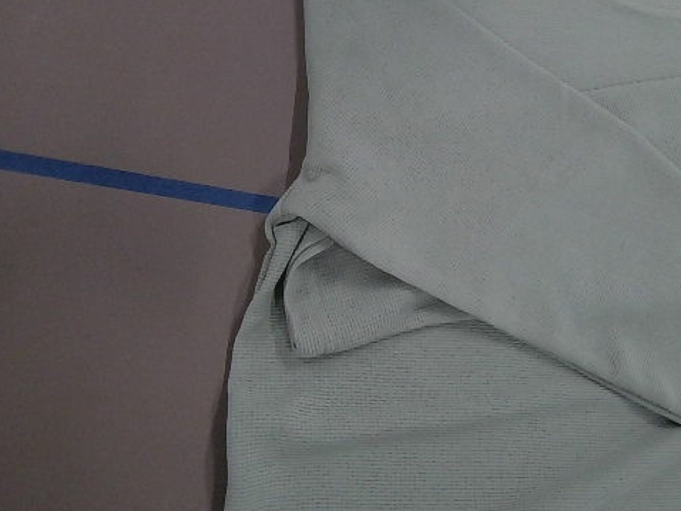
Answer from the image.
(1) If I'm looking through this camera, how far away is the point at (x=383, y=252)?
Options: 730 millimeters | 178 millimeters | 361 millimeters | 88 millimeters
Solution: 361 millimeters
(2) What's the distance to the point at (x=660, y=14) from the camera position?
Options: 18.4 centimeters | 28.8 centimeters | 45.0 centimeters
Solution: 45.0 centimeters
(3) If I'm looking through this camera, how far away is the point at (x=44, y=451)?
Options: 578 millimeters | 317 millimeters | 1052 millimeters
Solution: 317 millimeters
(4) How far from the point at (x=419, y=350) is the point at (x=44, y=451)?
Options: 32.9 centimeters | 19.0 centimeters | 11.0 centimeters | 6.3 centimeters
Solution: 19.0 centimeters
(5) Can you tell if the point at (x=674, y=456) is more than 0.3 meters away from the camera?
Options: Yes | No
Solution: Yes
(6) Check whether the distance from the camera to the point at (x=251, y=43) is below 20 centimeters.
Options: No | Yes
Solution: No
